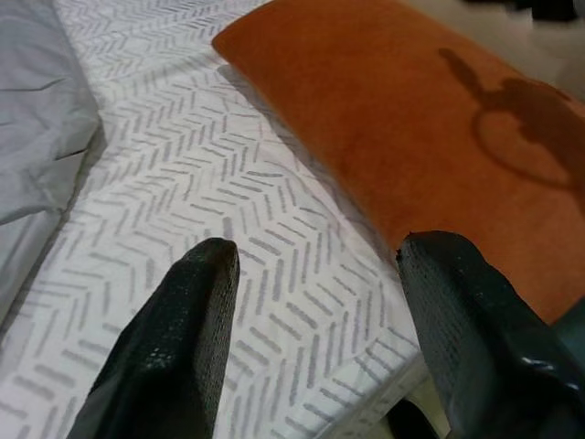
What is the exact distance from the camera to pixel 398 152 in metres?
0.315

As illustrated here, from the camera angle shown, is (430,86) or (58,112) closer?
(430,86)

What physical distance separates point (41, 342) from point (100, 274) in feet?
0.217

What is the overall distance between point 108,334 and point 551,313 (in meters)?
0.325

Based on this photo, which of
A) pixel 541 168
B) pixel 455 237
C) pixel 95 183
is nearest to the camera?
pixel 455 237

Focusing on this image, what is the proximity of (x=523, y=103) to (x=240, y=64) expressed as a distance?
320 mm

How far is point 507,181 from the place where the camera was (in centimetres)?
27.5

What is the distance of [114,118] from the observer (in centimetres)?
46.5

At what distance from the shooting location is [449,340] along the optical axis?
7.3cm

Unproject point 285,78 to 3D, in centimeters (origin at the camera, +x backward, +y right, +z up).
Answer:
(-40.8, -1.1, 15.6)

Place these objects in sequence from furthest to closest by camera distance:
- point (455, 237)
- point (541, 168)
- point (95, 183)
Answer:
point (95, 183)
point (541, 168)
point (455, 237)

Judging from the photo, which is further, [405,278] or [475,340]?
[405,278]

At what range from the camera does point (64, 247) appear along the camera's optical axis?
1.120 ft

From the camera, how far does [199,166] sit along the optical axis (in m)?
0.414

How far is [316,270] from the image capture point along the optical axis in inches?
13.33

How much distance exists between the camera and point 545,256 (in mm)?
252

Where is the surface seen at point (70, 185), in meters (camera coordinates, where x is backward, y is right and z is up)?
(-0.374, -0.228, 0.035)

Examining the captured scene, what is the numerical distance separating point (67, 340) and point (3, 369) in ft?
0.142

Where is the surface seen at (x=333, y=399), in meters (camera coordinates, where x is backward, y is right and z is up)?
(-0.285, 0.029, -0.138)

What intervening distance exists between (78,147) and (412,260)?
0.408 m

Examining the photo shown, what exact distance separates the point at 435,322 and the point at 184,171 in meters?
0.371

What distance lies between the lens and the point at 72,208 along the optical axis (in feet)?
1.219

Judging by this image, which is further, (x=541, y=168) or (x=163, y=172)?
(x=163, y=172)
